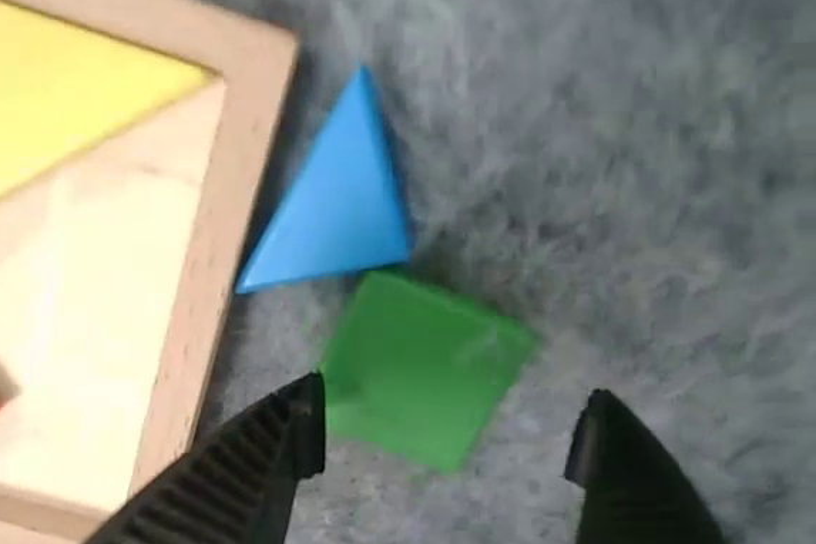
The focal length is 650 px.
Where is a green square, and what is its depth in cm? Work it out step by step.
Pixel: (425, 368)
Edges: (332, 339), (493, 405)
Size in the image = √((493 − 332)² + (405 − 339)²) = 174 px
True size ≈ 3.4 cm
Distance from the camera = focal length × true size / size in the image = 650 × 3.4 / 174 = 12.7 cm
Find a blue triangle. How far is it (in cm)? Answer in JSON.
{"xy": [332, 215], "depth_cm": 11.4}
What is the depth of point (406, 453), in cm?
13.1
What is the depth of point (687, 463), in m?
0.140
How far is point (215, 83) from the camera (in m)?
0.111
